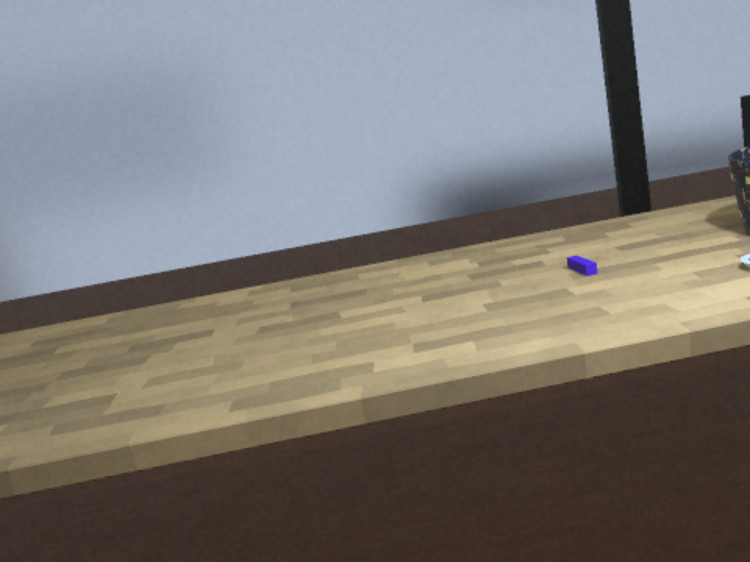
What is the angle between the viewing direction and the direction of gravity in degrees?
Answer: 77 deg.
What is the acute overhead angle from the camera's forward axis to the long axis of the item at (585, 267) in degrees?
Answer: 9 deg.
